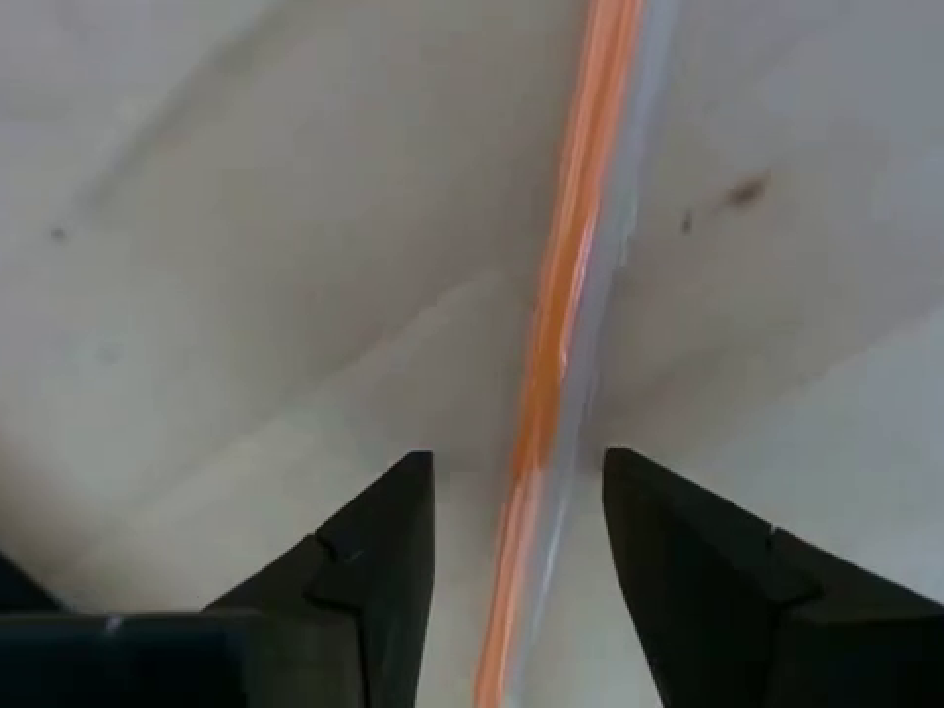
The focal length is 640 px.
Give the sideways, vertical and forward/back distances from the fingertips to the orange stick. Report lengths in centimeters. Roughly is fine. Shift 1cm to the right, 7cm up and 0cm forward.
